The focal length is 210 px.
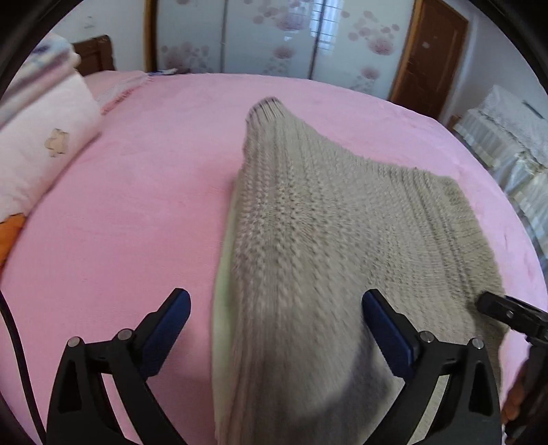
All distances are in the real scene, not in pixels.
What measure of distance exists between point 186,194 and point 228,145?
5.85 inches

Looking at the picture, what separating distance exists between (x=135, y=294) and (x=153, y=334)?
5.68 inches

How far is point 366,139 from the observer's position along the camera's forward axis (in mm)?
454

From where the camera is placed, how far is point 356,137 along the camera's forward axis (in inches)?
17.83

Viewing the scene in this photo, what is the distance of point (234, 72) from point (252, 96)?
3.623ft

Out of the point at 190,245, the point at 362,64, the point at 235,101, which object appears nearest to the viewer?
the point at 190,245

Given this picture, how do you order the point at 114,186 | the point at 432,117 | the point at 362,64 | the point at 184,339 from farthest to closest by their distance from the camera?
the point at 432,117, the point at 362,64, the point at 114,186, the point at 184,339

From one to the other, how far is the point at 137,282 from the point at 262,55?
66.29 inches

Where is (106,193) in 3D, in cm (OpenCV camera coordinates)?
(-26.9, -6.3, 25.7)

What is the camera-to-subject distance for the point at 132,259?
20.0cm

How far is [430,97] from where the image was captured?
157.0 centimetres

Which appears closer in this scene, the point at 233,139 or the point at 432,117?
the point at 233,139

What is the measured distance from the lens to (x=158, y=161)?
31.6 cm

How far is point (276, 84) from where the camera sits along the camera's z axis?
713 mm

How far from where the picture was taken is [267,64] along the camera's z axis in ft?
4.002

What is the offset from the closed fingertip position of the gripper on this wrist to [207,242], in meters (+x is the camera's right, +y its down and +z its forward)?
(-0.074, -0.024, 0.097)

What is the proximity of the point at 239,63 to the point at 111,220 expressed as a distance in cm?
161.5

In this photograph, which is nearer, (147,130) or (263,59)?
(147,130)

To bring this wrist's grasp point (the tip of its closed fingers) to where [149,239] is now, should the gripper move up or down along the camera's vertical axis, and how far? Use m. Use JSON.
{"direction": "up", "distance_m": 0.027}

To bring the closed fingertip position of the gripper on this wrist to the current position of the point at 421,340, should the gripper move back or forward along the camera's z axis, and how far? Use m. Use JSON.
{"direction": "back", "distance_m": 0.070}

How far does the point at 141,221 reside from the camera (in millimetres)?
233

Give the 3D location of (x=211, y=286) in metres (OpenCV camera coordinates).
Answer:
(-0.061, 0.052, 0.195)

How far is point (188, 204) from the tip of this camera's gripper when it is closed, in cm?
18.4

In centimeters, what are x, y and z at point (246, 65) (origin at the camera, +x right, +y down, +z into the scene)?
(-20.5, -128.1, 122.6)

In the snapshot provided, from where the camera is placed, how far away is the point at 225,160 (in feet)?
1.084

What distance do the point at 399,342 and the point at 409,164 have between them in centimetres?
48.9

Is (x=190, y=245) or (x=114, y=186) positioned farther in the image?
(x=114, y=186)
